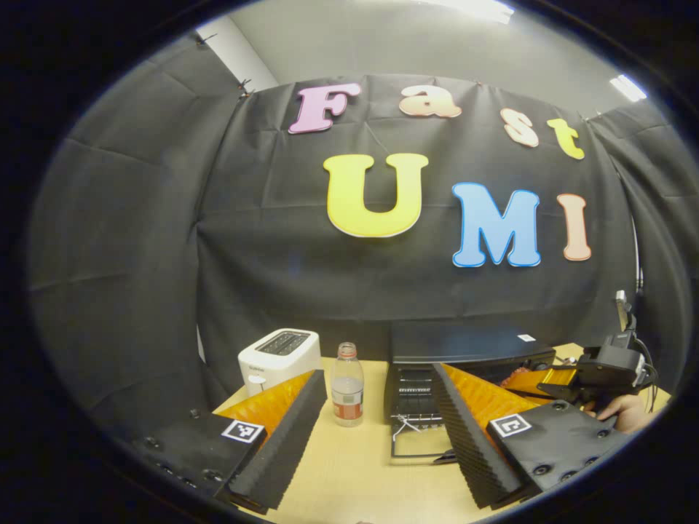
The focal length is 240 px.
Camera-to-point at [566, 287] range?
A) 626 mm
B) 2882 mm
C) 292 mm
D) 1343 mm
A) 626 mm
Camera-to-point at [188, 250] range?
A) 363 mm
B) 688 mm
B) 688 mm
Camera-to-point at [559, 275] range?
A) 936 mm
B) 632 mm
C) 1386 mm
B) 632 mm
